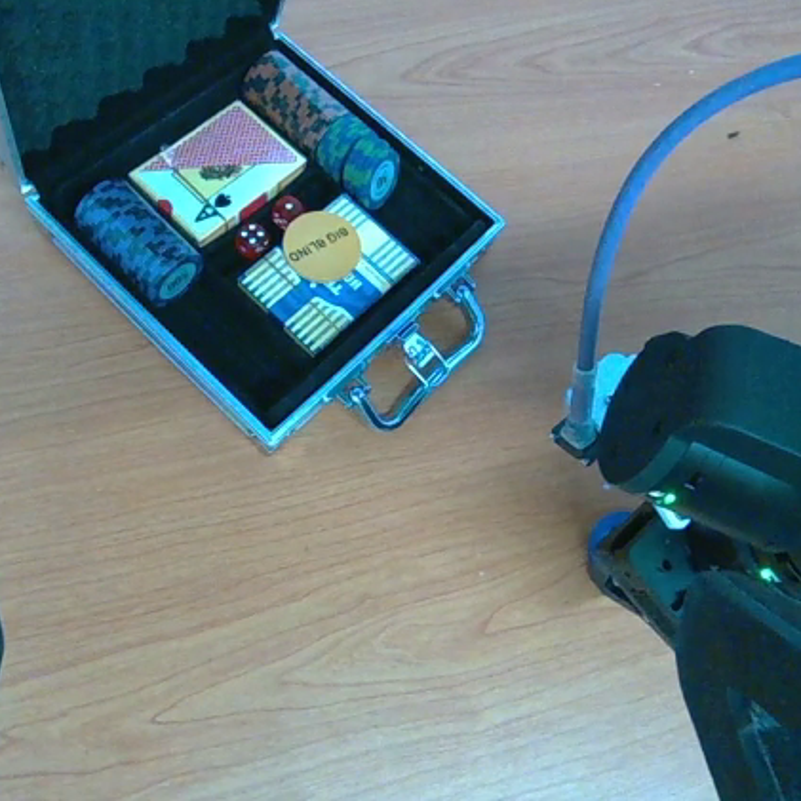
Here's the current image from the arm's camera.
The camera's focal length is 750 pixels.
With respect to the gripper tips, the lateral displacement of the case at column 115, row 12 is 4.5 inches to the left.
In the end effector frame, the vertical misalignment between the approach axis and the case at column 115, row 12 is 2.7 inches up.
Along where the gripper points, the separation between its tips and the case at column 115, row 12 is 13.4 inches.
